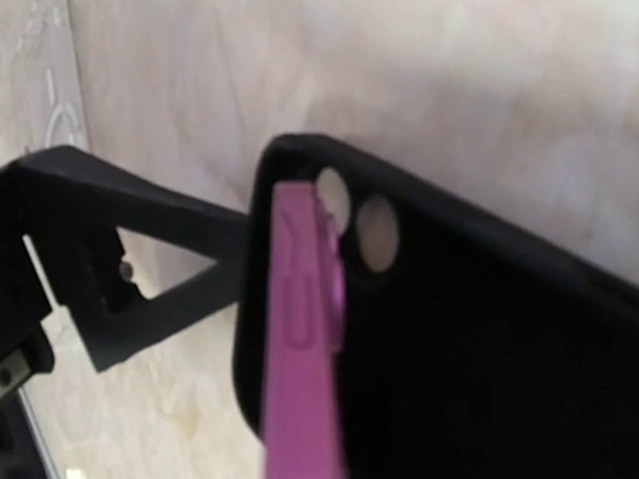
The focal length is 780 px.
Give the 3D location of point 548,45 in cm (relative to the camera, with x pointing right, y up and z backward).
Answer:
(3.8, 3.2, -12.5)

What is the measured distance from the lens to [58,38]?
1.111 ft

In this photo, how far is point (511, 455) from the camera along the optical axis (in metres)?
0.125

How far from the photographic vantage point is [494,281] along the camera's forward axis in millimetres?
127

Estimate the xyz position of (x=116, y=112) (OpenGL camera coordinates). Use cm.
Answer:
(-7.5, 4.8, -28.3)

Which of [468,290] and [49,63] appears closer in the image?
[468,290]

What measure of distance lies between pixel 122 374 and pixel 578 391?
0.214 meters

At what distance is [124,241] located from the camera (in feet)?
0.927

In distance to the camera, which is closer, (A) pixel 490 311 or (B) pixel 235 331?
(A) pixel 490 311

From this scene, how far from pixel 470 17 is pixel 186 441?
16.7 centimetres

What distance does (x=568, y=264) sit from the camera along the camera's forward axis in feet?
0.393

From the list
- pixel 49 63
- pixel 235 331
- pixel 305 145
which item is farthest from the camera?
pixel 49 63

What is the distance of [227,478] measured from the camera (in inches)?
8.81

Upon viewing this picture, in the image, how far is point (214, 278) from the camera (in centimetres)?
20.0

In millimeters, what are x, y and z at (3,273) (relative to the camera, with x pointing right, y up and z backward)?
(-91, -10, -214)

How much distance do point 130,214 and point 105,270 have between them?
0.032m

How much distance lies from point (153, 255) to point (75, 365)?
0.110 metres

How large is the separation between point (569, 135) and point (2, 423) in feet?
1.341

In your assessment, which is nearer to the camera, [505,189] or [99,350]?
[505,189]

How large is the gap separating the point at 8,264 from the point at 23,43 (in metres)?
0.221

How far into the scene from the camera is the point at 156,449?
0.268m

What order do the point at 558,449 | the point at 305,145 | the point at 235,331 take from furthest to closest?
the point at 235,331
the point at 305,145
the point at 558,449

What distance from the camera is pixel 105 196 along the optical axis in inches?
7.89
